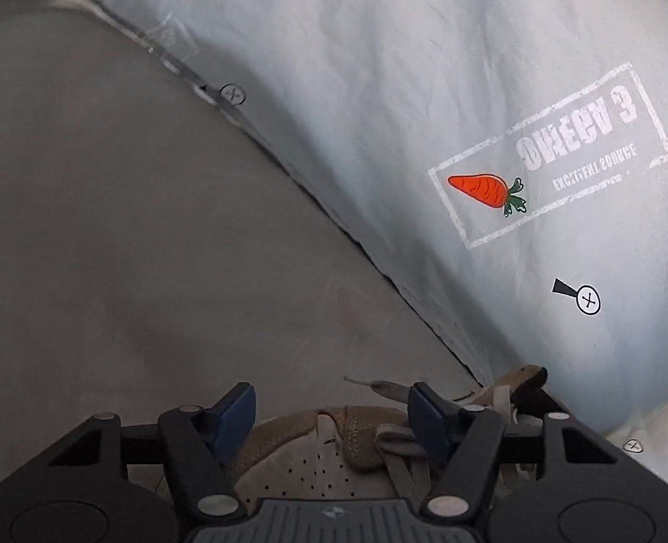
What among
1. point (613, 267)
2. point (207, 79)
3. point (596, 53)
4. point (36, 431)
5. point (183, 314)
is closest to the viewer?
point (36, 431)

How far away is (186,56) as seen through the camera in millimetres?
365

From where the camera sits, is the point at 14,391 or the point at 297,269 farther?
the point at 297,269

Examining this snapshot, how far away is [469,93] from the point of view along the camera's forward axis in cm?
30.0

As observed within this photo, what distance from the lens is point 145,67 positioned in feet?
1.06

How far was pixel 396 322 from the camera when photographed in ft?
0.96

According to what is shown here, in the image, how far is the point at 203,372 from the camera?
0.570ft

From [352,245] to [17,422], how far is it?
0.27 metres

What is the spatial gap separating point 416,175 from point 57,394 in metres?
0.32

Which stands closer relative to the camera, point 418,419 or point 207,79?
point 418,419

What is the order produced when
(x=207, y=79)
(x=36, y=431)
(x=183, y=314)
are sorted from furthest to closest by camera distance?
(x=207, y=79), (x=183, y=314), (x=36, y=431)

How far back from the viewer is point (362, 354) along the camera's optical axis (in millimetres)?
247

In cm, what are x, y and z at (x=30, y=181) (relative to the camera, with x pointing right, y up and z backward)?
(-17.5, 5.6, -17.3)

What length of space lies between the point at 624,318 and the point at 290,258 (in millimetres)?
296

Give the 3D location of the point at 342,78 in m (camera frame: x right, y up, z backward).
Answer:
(0.008, 0.182, -0.338)

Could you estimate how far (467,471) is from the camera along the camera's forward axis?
6.4 centimetres

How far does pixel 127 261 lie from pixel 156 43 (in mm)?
326

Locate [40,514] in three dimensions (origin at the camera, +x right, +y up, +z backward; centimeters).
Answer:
(-4.9, -3.9, -4.2)

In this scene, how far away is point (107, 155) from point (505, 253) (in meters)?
0.33

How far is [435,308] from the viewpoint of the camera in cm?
33.7

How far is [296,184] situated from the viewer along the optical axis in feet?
1.10

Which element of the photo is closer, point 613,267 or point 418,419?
point 418,419

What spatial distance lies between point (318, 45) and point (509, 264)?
274mm
